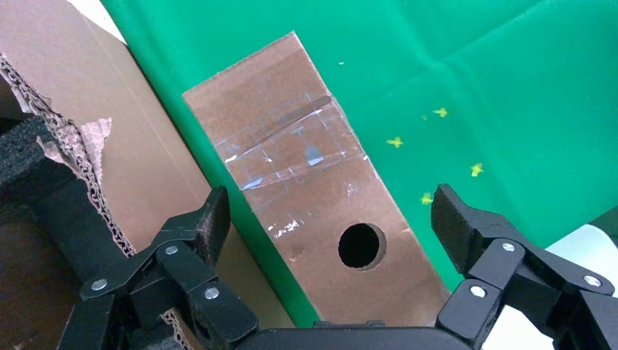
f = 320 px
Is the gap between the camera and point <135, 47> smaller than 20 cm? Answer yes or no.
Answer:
No.
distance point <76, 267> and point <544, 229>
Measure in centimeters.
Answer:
About 59.9 cm.
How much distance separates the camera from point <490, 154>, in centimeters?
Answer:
About 38.5 cm.
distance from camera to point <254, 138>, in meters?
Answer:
About 0.144 m.
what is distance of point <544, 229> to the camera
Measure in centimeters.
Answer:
About 39.4 cm.
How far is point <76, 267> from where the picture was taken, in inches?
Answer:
About 16.0 in.
